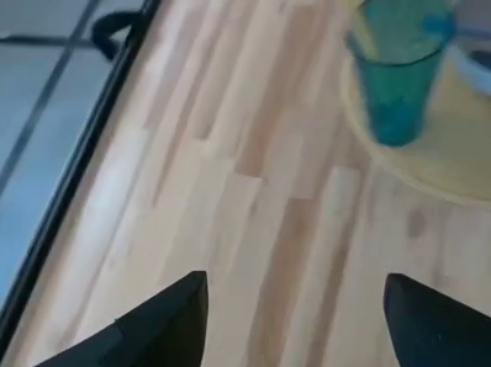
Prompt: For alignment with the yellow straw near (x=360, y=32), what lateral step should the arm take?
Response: 7.5cm to the right

